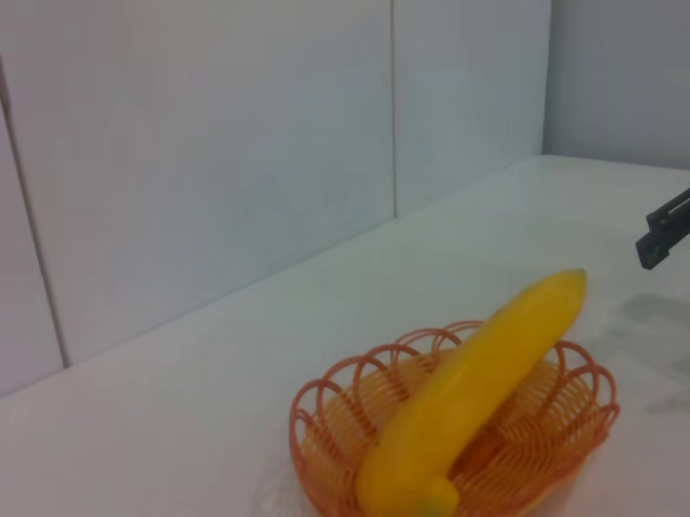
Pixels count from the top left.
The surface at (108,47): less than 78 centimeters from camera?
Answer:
yes
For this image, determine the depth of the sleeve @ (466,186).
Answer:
I can't answer that: there isn't a sleeve in the photo.
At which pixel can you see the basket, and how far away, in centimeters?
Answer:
(334,404), 32.8 centimeters
